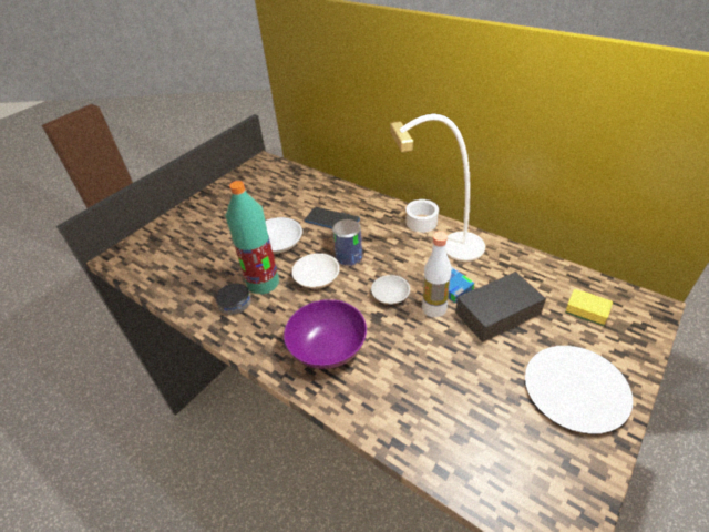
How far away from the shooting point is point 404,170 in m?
1.578

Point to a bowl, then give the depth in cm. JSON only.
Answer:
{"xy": [283, 234], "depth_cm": 141.6}

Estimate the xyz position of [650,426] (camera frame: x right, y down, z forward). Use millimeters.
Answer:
(1122, 606, 1804)

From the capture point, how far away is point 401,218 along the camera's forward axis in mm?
1444

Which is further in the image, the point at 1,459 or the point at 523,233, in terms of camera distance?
the point at 1,459

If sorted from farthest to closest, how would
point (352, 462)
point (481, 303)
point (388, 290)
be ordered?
point (352, 462)
point (388, 290)
point (481, 303)

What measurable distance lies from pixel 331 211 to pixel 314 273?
0.272m

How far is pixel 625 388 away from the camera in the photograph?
3.192ft

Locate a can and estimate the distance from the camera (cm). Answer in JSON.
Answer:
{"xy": [348, 242], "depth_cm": 124.2}

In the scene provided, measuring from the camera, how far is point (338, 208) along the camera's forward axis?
1.500 metres

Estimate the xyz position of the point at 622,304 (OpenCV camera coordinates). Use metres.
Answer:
(0.647, 0.092, 1.152)

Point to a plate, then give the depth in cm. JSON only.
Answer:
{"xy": [578, 389], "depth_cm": 98.8}

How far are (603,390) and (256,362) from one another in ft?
2.447

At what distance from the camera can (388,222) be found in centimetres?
143.6

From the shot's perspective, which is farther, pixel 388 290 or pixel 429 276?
pixel 388 290

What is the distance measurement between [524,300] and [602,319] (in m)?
0.181

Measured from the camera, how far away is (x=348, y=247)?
125.5cm

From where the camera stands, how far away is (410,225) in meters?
1.399

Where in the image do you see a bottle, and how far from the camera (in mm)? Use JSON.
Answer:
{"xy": [437, 278], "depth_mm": 1066}

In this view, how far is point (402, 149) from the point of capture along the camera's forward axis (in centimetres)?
102.3

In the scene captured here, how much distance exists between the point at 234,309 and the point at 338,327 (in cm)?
26.8
